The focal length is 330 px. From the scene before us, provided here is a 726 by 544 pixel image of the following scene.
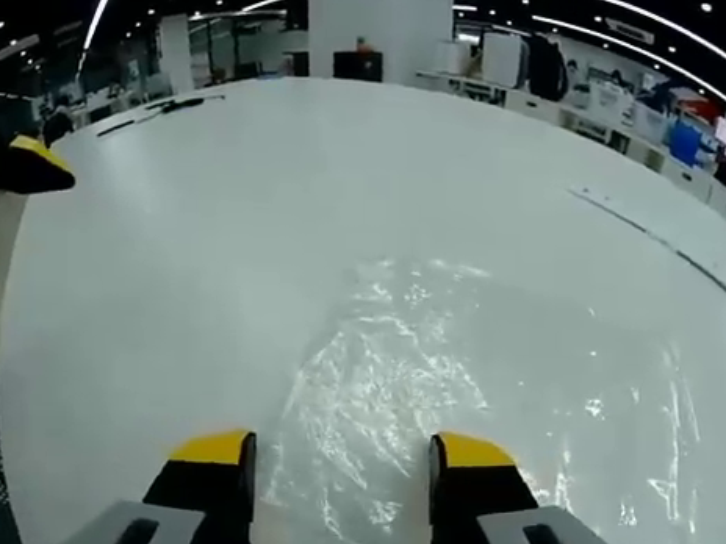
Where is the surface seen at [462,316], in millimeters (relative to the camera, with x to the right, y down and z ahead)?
(57, 26, 183)

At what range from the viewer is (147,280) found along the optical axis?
0.191 metres

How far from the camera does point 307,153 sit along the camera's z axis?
38.8cm

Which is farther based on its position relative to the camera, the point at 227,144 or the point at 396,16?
the point at 396,16

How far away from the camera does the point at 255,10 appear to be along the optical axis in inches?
168.08

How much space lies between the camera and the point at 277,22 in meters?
4.532

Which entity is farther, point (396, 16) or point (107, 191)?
point (396, 16)

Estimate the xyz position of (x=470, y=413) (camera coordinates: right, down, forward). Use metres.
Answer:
(0.049, 0.064, 0.134)

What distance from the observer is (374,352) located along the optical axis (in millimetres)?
161

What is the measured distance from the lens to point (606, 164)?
21.10 inches

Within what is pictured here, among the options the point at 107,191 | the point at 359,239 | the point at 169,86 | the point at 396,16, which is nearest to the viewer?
the point at 359,239

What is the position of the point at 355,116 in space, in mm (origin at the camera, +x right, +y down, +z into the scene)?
(-10, -296, 578)

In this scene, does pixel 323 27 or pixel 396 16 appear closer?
pixel 396 16

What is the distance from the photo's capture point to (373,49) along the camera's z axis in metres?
2.010

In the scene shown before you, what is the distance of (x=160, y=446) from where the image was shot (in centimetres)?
10.8

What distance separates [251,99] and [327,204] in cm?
70.3

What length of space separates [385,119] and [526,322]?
19.75 inches

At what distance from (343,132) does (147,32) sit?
600.8 centimetres

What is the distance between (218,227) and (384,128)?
0.364 meters

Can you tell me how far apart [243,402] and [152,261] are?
0.142 meters

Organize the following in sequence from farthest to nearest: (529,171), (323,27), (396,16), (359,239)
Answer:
(323,27) → (396,16) → (529,171) → (359,239)

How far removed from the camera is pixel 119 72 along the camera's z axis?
3562 mm

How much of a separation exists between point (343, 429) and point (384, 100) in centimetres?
81.7
